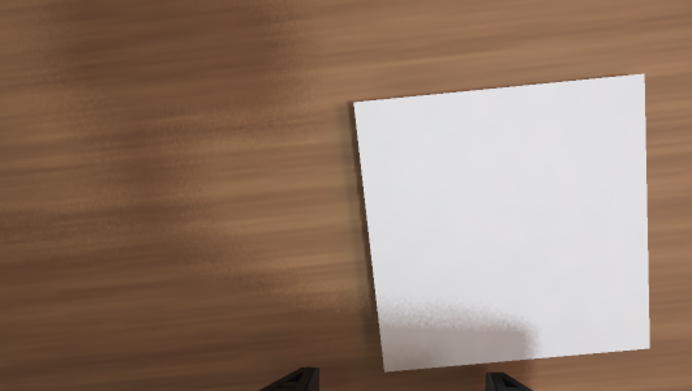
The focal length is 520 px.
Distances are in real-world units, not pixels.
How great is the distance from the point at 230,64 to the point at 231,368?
0.075 meters

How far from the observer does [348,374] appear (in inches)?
5.24

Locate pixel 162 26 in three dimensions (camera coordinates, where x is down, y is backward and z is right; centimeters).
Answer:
(-3.8, -12.8, -4.1)

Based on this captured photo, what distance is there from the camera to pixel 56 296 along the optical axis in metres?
0.141

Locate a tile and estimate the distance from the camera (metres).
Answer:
(508, 222), 0.116 metres

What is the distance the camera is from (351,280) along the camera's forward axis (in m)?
0.130

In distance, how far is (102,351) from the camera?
0.464ft

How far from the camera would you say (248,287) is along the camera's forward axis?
0.439 feet

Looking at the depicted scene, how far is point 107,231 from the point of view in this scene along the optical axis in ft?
0.449

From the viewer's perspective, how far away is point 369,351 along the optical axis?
132mm

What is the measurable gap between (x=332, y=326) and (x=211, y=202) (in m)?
0.043

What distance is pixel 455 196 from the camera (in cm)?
11.7

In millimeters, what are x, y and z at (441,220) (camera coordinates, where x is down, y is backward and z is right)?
(6, -118, 22)
